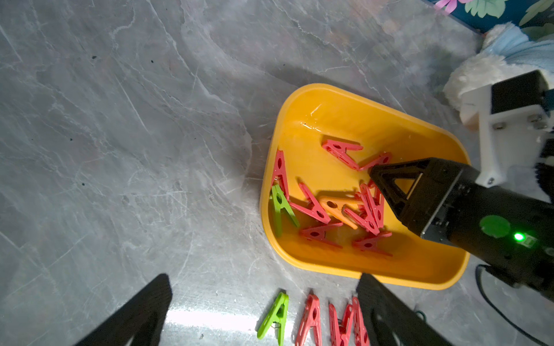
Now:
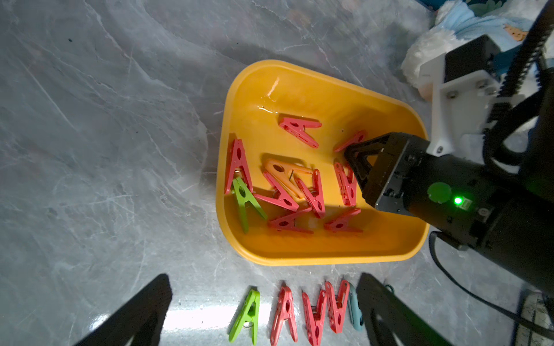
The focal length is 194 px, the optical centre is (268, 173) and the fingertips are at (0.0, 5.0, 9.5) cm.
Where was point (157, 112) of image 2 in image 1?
[212, 122]
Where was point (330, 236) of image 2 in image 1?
[358, 254]
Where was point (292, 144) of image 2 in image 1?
[331, 162]
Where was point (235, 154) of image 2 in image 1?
[276, 163]
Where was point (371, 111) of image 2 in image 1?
[412, 136]
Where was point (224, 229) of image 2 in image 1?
[266, 228]
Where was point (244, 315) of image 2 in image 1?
[273, 315]
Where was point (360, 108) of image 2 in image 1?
[401, 132]
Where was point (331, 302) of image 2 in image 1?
[358, 318]
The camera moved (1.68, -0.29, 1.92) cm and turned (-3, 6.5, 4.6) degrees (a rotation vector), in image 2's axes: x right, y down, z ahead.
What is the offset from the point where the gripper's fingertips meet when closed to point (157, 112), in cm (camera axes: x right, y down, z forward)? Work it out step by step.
In image 1: (212, 122)
Lens distortion: small
Corrected for the turn = (212, 122) rotated by (3, -6.5, -4.6) degrees = (182, 114)
Disparity in x = 182 - 157 = 25 px
Pixels from centre = 182 - 268 = -86 px
Depth = (focal length * move right - pixels from centre * move ahead) / disparity = (194 * 1.68 - (-86) * 1.92) / 25 = (325.92 - (-165.12)) / 25 = 491.04 / 25 = 19.6 cm
Right of the camera ~ -11.2 cm
Down from the camera ~ -5.8 cm
From the fingertips = (right, down, depth) - fingertips = (-11.2, -5.8, 19.6) - (0.0, 5.0, 9.5) = (-11.2, -10.8, 10.1) cm
Would closing now pinch that exact spot? no
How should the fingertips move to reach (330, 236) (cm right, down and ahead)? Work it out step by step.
In image 1: (358, 254)
Lens distortion: small
Corrected for the turn = (358, 254) rotated by (3, -6.5, -4.6) degrees = (336, 233)
Disparity in x = 336 - 330 = 6 px, too small to triangulate
Depth by eye ~ 22.3 cm
Right of the camera ~ 7.1 cm
Down from the camera ~ 6.8 cm
From the fingertips = (right, down, depth) - fingertips = (7.1, 6.8, 22.3) - (0.0, 5.0, 9.5) = (7.1, 1.8, 12.8) cm
Would closing now pinch that exact spot? no
